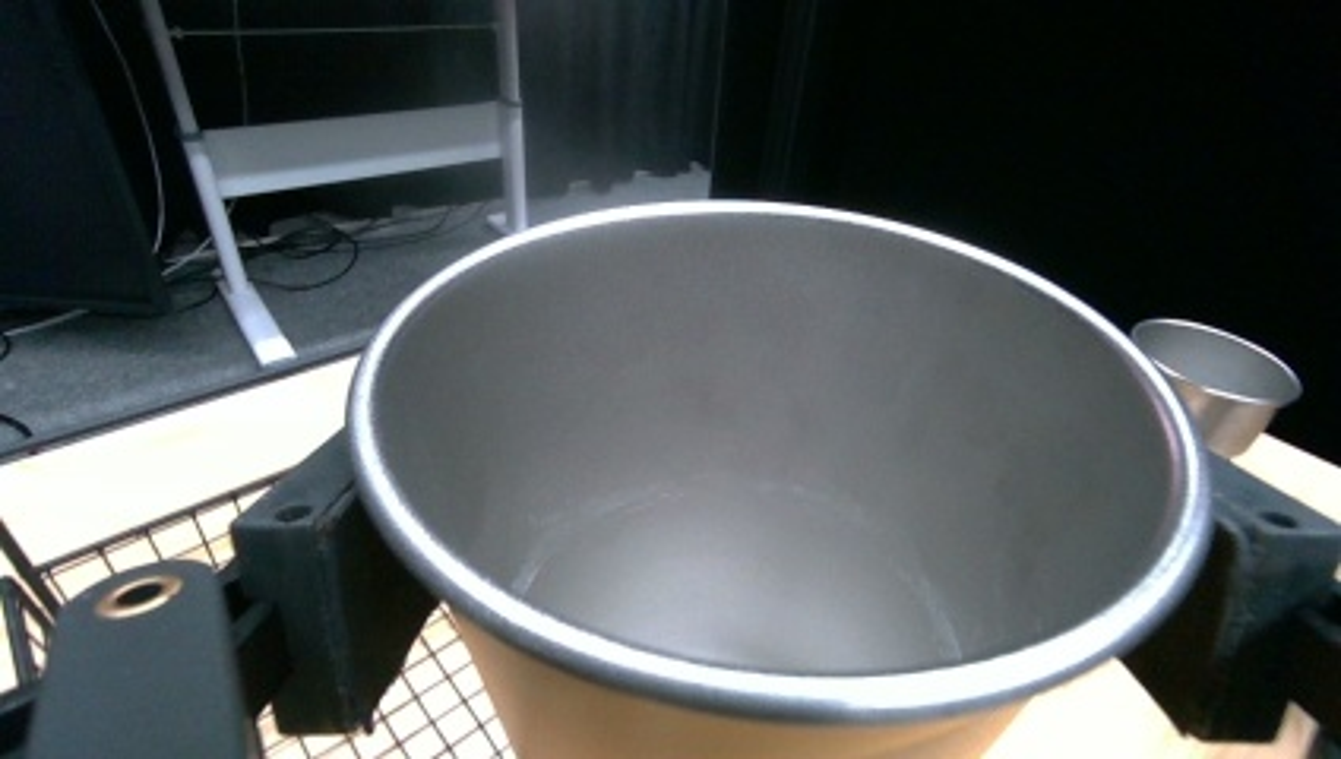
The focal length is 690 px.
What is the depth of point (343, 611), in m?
0.067
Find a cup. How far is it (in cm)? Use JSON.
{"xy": [1244, 371], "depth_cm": 36.6}
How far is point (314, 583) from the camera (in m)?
0.065
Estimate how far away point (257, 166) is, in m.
1.517
